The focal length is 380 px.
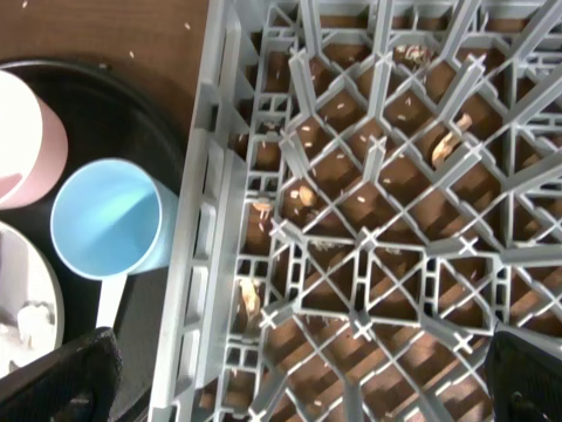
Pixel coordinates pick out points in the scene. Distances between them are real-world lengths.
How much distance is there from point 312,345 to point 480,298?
12.8 cm

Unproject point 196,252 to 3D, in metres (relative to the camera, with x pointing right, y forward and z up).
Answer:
(-0.053, 0.240, -0.026)

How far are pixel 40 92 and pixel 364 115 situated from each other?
306 mm

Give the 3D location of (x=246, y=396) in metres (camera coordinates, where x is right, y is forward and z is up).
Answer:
(-0.026, 0.293, -0.143)

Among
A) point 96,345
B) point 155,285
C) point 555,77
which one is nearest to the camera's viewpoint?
point 96,345

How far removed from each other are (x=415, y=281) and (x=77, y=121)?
328 mm

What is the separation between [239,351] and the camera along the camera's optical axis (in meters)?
0.290

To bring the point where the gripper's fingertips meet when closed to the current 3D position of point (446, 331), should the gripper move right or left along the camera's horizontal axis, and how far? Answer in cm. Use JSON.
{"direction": "right", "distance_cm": 9.3}

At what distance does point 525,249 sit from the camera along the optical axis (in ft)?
0.770

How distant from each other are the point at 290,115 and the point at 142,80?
14.9cm

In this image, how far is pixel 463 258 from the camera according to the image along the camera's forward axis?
279 mm

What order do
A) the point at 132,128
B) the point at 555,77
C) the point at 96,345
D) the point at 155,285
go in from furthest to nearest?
the point at 132,128 > the point at 155,285 > the point at 555,77 > the point at 96,345

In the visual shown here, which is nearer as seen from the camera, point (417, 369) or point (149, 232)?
point (417, 369)

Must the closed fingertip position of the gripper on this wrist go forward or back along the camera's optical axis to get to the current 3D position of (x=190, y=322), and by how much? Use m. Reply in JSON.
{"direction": "forward", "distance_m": 0.139}

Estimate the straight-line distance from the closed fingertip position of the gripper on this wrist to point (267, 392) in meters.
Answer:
0.171

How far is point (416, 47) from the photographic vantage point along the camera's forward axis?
311 millimetres

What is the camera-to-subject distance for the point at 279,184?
30.3cm

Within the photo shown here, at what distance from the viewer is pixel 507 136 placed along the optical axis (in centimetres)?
28.3

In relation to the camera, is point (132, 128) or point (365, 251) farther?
point (132, 128)

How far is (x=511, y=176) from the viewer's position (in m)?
0.276

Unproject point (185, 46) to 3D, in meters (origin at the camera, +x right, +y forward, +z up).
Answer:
(-0.088, 0.355, 0.153)

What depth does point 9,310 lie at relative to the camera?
0.337 m

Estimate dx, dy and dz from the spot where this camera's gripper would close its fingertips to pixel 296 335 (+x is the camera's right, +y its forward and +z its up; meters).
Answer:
(0.009, 0.203, -0.063)

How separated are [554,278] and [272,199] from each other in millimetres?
217

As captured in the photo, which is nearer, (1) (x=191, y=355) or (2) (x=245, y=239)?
(1) (x=191, y=355)

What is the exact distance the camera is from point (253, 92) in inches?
12.55

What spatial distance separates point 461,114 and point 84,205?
0.293 meters
